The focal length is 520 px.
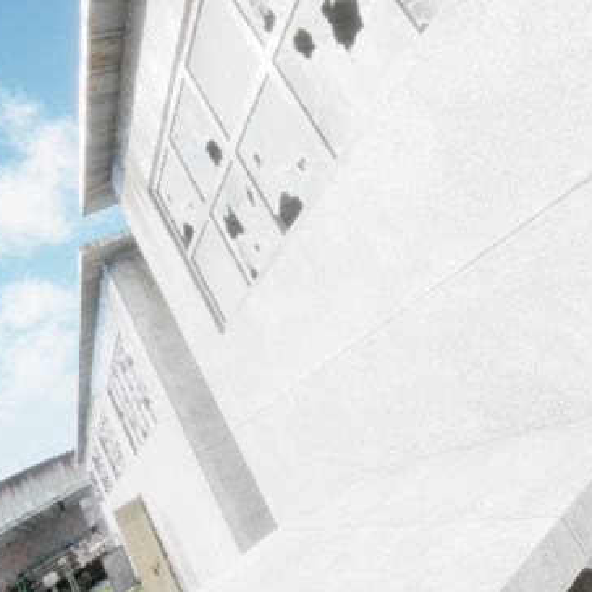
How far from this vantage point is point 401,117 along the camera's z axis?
264 cm

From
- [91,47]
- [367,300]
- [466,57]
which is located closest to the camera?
[466,57]

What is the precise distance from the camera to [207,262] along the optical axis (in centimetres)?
788

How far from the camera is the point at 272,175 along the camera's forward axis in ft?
29.1

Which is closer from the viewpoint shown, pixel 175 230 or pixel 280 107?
pixel 175 230

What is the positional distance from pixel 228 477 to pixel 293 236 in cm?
673

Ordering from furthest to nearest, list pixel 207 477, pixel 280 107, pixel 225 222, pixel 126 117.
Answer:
pixel 207 477 > pixel 280 107 > pixel 225 222 > pixel 126 117

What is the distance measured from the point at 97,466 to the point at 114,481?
22.3 feet

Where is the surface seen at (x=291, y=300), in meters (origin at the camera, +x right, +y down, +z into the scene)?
(-0.02, 0.00, 4.48)

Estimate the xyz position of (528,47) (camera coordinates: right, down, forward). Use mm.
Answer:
(950, -1019, 1925)

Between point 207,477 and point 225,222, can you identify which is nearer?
point 225,222

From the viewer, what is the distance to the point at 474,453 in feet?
10.0

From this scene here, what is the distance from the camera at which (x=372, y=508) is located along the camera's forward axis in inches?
131

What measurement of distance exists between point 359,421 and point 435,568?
7.51ft

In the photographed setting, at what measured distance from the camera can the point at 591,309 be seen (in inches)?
86.6

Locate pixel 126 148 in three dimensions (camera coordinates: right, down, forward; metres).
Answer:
(-2.17, -1.95, 6.67)

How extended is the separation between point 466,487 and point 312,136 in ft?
7.54

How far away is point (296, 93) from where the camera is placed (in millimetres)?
3467

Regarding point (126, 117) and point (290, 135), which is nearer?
point (126, 117)

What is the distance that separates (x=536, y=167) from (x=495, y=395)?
1.35 m

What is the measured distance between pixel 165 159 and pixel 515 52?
4696mm

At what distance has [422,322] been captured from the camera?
318 centimetres

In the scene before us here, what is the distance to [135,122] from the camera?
6071 millimetres
